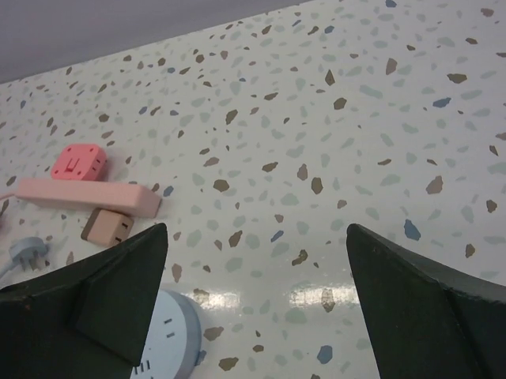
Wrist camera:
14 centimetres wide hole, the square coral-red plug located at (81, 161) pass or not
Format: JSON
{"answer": true}
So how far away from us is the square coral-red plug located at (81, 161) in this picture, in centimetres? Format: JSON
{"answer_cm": 40.1}
